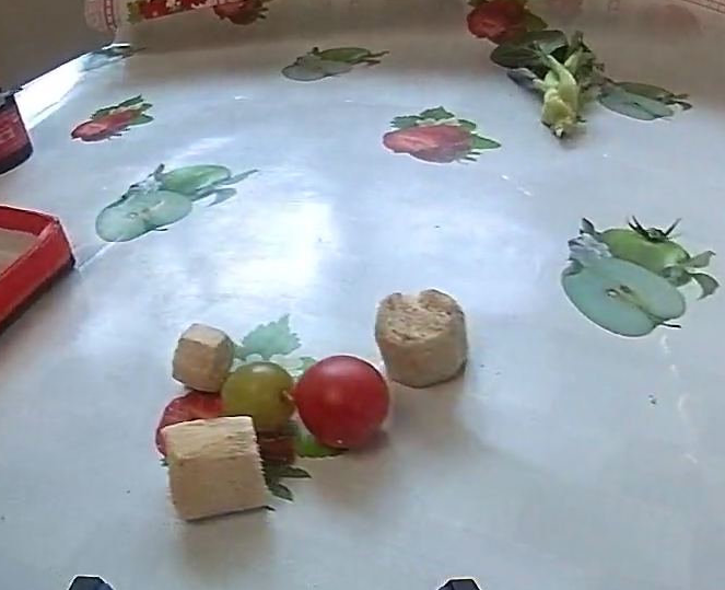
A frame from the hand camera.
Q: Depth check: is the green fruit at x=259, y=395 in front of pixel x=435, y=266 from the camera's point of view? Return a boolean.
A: true
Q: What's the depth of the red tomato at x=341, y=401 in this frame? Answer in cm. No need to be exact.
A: 22
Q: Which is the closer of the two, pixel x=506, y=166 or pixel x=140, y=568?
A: pixel x=140, y=568
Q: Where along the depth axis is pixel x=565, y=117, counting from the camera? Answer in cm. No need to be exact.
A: 43
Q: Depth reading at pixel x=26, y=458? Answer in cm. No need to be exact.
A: 24
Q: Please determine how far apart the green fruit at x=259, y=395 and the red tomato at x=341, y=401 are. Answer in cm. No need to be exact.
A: 3
